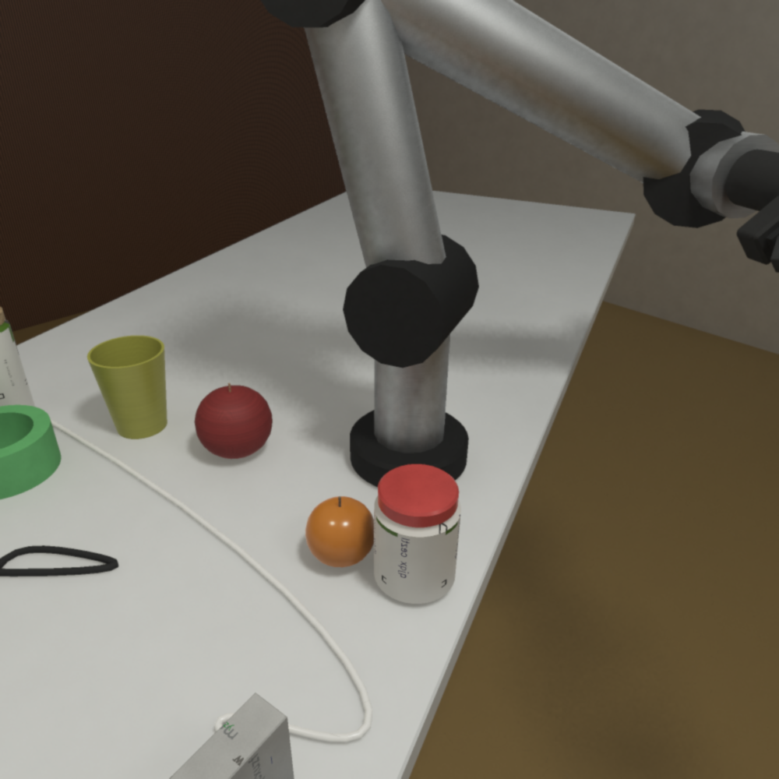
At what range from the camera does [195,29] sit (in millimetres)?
3148

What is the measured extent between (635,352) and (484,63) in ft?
8.594

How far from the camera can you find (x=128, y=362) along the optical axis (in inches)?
29.94

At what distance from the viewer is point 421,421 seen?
2.133ft

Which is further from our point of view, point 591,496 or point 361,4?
point 591,496

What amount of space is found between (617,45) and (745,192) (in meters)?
2.864

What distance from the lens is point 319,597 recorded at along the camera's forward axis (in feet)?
1.794

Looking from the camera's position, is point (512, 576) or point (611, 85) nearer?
point (611, 85)

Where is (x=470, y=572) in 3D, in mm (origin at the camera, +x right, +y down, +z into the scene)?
(72, 163, 573)

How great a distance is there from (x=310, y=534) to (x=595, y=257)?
99.8 centimetres

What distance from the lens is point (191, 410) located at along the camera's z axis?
80.1 cm

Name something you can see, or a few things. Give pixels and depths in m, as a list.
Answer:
- cup [132, 384]: 0.701 m

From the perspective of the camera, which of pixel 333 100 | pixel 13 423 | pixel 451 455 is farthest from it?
pixel 13 423

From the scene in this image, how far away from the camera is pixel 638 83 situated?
58.6 centimetres

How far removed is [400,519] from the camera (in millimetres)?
496

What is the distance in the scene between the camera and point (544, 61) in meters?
0.545

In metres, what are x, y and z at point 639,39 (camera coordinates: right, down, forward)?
(1.121, -1.568, 2.885)

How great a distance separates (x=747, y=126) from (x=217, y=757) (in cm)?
313.5
